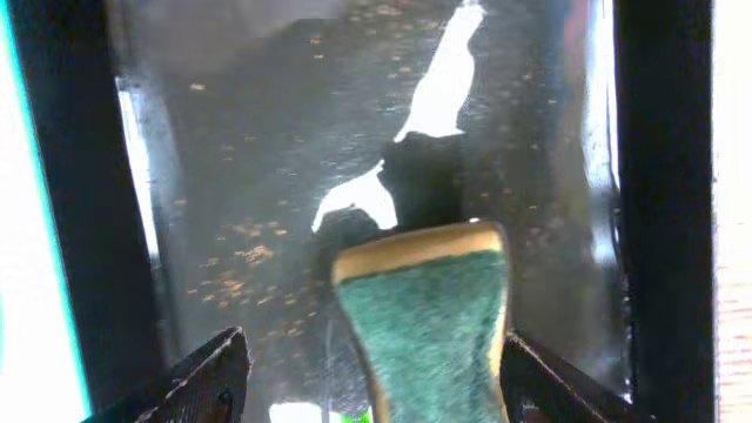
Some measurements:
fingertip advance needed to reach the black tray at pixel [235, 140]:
0.065 m
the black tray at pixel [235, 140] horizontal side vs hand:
left
